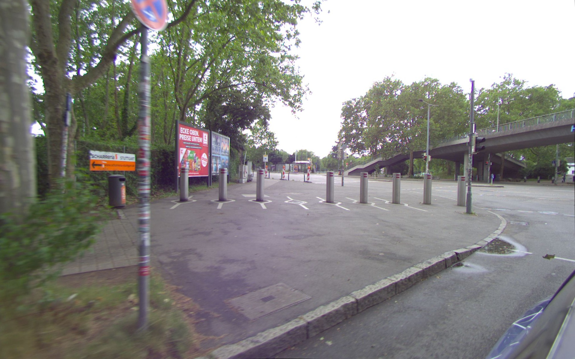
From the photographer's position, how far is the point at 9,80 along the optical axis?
7.70 feet

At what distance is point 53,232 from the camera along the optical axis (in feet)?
20.1

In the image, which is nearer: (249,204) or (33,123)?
(33,123)

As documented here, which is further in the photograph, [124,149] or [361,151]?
[361,151]

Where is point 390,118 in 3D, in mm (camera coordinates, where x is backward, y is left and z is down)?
(-47787, -17251, -8968)

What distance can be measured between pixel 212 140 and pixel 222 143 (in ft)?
6.49

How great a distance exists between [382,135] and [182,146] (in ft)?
130

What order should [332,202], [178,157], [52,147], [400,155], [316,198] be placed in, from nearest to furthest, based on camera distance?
[52,147], [332,202], [316,198], [178,157], [400,155]

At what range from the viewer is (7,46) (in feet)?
7.60

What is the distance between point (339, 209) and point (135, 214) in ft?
20.8

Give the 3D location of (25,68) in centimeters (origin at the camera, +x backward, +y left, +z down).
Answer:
(-250, 216, -87)

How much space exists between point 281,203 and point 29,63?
9.25m

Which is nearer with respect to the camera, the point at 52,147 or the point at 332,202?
the point at 52,147

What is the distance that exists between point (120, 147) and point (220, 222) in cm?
738

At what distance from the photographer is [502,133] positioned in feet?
118

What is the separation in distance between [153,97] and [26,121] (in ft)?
3.73

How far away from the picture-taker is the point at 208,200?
11613 millimetres

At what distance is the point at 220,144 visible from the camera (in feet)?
67.3

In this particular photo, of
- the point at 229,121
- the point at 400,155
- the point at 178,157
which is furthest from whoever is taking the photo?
the point at 400,155

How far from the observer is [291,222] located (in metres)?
7.62

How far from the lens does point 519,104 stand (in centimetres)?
4544

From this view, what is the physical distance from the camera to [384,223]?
7.94 meters

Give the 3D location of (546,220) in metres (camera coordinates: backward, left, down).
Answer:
(-9.65, -8.54, 1.39)
